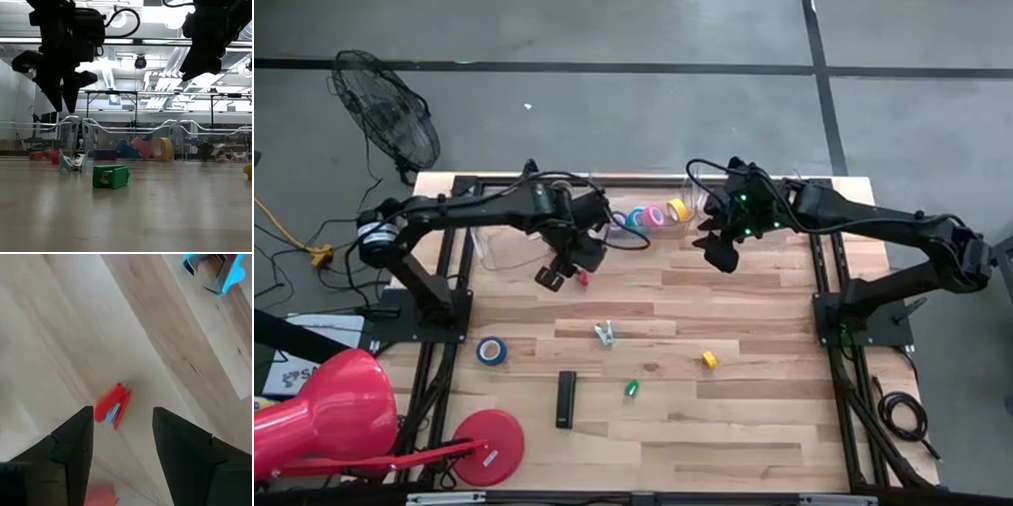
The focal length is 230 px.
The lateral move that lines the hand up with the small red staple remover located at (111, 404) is 0.6 cm left.
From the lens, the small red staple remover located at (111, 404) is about 19.6 cm away.
